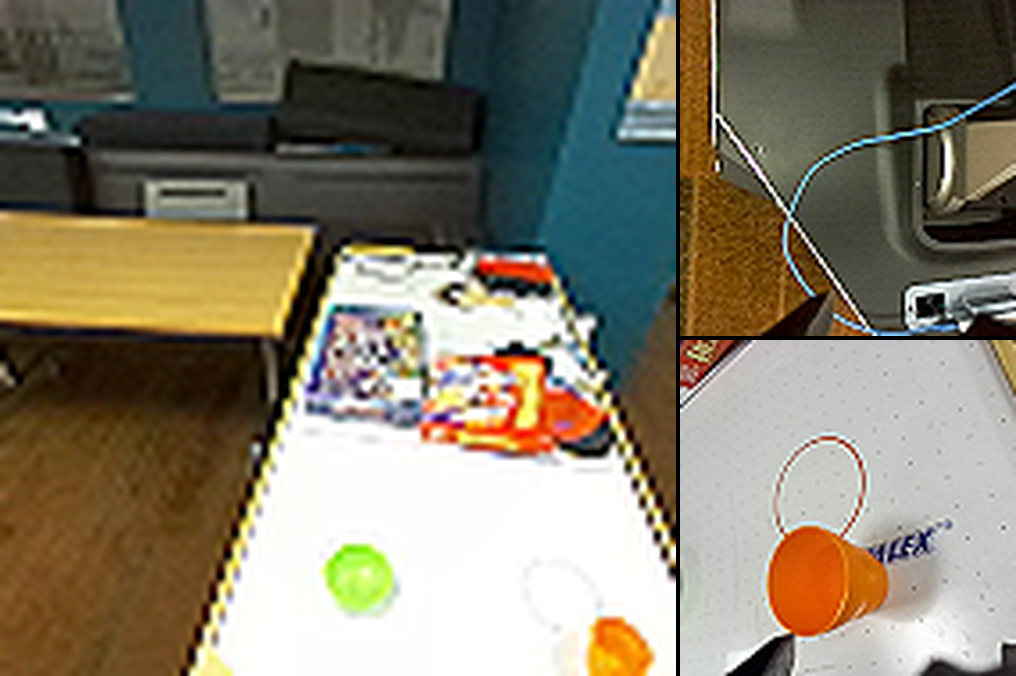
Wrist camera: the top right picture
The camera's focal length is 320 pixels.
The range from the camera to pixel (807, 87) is 0.39 meters.
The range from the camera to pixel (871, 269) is 0.40 meters.
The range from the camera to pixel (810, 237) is 0.39 meters.
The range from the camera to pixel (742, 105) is 0.38 meters.
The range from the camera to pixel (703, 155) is 0.66 meters.
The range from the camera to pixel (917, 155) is 0.36 meters.
